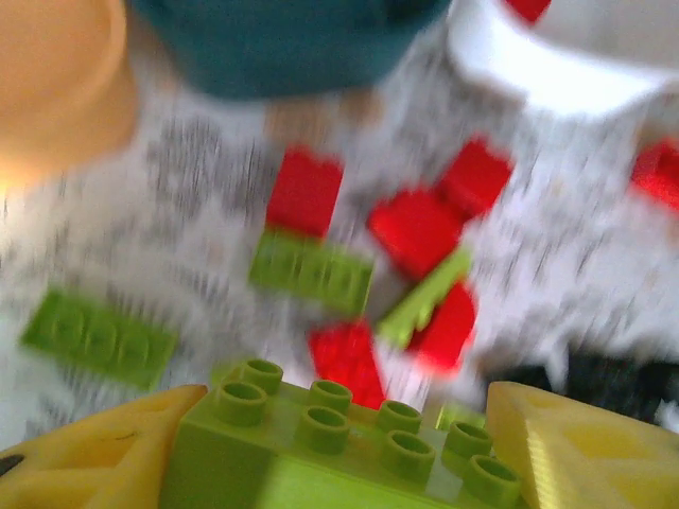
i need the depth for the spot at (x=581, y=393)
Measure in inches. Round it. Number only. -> 9
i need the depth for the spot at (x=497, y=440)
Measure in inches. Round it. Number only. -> 4
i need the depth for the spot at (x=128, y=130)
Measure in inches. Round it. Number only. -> 9
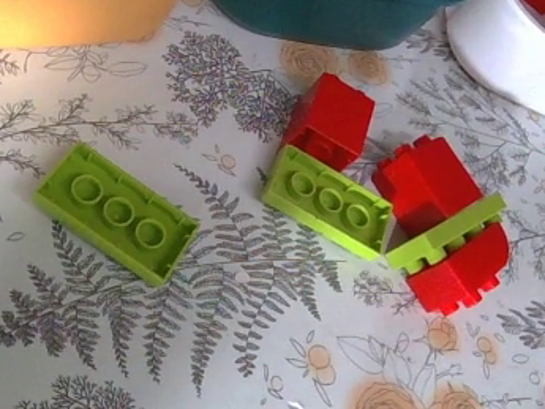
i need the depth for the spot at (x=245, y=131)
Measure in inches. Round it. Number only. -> 12
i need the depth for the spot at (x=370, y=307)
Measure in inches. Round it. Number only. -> 12
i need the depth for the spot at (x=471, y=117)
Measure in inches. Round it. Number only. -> 16
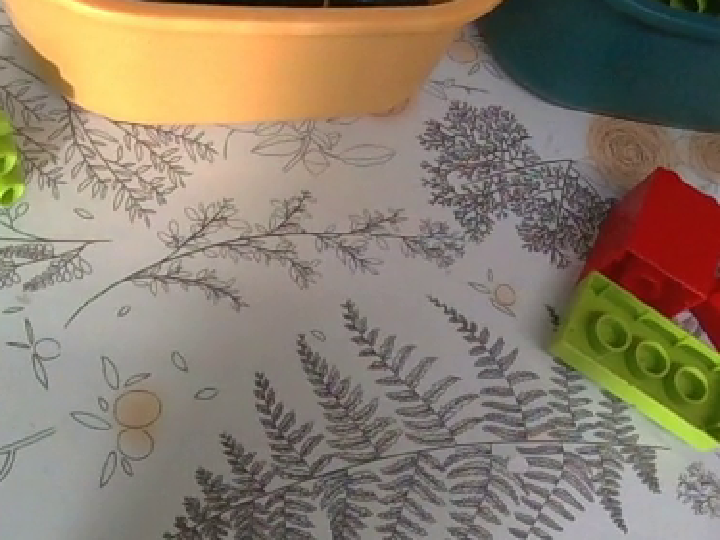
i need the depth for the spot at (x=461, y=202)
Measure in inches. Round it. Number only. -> 11
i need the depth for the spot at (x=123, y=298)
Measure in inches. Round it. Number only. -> 9
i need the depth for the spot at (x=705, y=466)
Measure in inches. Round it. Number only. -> 10
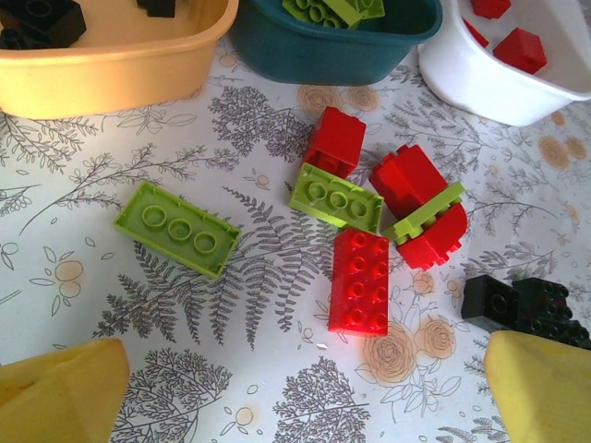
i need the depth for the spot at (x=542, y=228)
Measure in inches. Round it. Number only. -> 13
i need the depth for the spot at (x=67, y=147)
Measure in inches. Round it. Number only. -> 8
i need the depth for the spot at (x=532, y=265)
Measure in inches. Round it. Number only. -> 12
